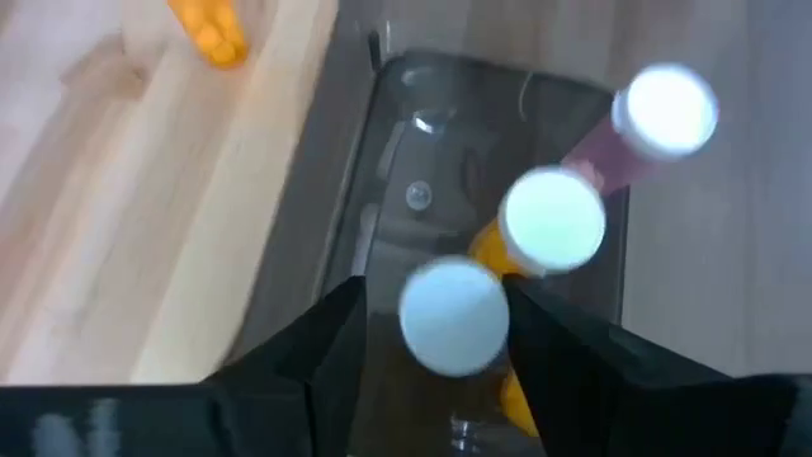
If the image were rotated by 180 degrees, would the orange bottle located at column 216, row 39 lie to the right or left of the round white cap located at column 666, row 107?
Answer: right
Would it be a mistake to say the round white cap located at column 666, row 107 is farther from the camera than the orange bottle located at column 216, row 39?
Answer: yes
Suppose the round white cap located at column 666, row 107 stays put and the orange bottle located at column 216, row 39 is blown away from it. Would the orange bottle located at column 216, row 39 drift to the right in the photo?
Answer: no
